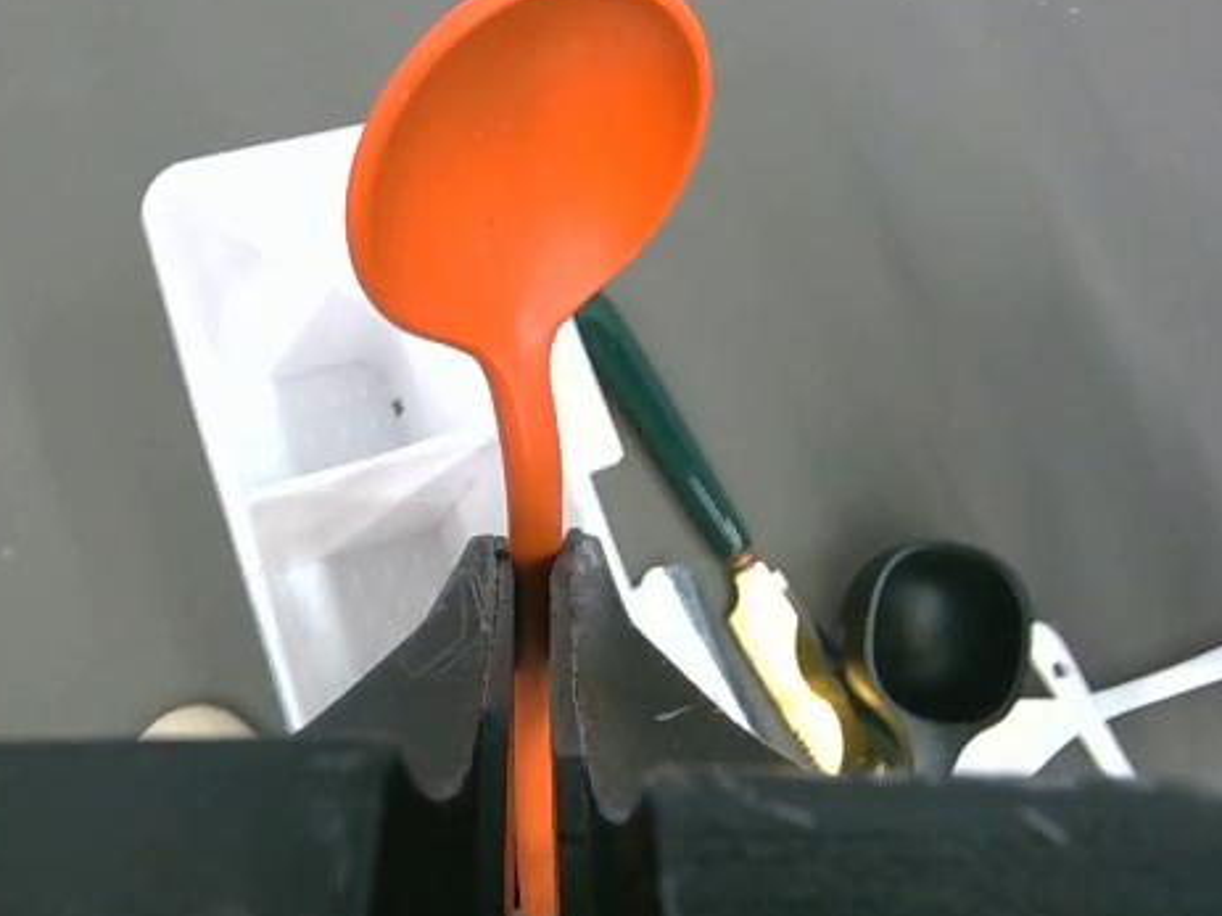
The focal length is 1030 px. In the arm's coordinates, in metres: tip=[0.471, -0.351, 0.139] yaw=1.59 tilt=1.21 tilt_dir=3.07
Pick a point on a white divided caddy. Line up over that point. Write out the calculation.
White divided caddy: pixel (347, 428)
Where the gripper would land: (534, 562)
Error right in the picture ≈ -0.026 m
Error up in the picture ≈ 0.055 m
Picture right, in the arm's axes = (cos(yaw), sin(yaw)) = (cos(1.59), sin(1.59)) = (-0.019, 1.000)
Picture up, in the arm's axes = (-sin(yaw), cos(yaw)) = (-1.000, -0.019)
Move = error right * picture right + error up * picture up = -0.026 * (-0.019, 1.000) + 0.055 * (-1.000, -0.019) = (-0.055, -0.027) m
Target = tip + move = (0.471, -0.351) + (-0.055, -0.027) = (0.416, -0.378) m
Length of the move = sqrt((-0.055)^2 + (-0.027)^2) = 0.061 m
Lined up before moving (within 0.02 m)? 0.061 >= 0.02, so no
